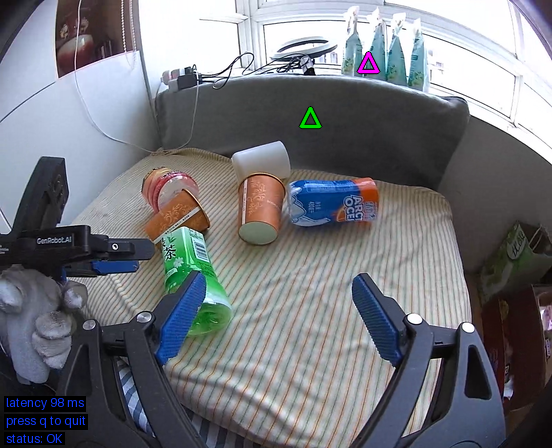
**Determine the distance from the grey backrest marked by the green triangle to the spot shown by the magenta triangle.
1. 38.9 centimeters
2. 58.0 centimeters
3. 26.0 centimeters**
3.

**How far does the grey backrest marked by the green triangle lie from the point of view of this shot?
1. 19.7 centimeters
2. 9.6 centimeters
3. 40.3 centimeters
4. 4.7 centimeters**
3.

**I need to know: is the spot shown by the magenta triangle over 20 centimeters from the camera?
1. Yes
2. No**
1.

